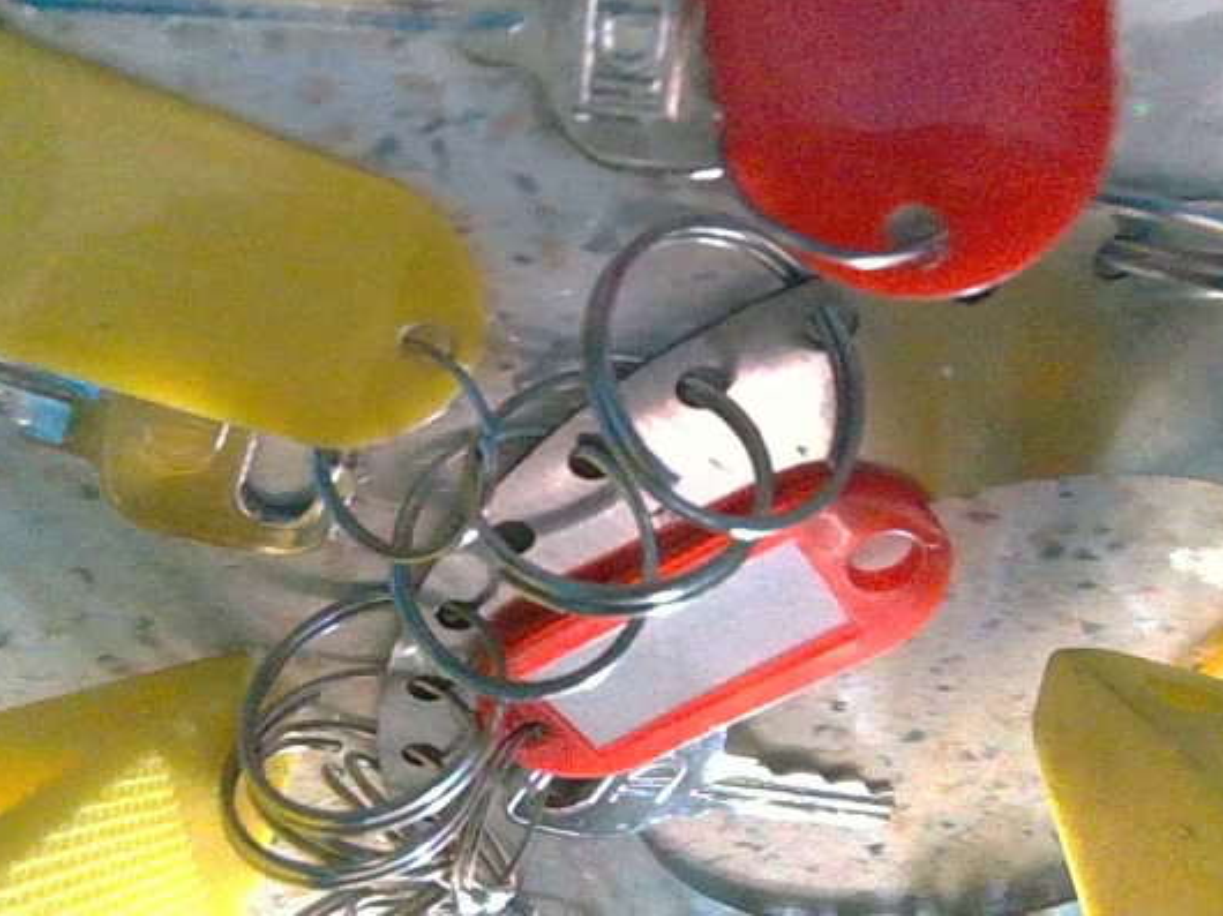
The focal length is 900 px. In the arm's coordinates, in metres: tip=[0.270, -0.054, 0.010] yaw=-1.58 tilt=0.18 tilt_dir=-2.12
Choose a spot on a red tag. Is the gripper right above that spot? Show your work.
Red tag: pixel (732, 626)
Going straight down, the gripper lands at: (665, 691)
Error right in the picture: about 0.006 m
Error up in the picture: about 0.012 m
Picture right, in the arm's axes = (cos(yaw), sin(yaw)) = (cos(-1.58), sin(-1.58)) = (-0.009, -1.000)
Picture up, in the arm's axes = (-sin(yaw), cos(yaw)) = (1.000, -0.009)
Move = error right * picture right + error up * picture up = 0.006 * (-0.009, -1.000) + 0.012 * (1.000, -0.009) = (0.012, -0.006) m
Goal = tip + move = (0.270, -0.054) + (0.012, -0.006) = (0.282, -0.060) m
Length of the move = sqrt(0.012^2 + (-0.006)^2) = 0.013 m
Lined up (within 0.02 m)? 0.013 < 0.02, so yes
